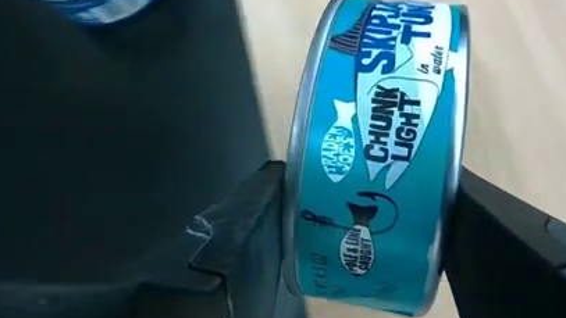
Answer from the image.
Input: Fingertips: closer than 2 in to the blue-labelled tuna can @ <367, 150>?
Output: Yes.
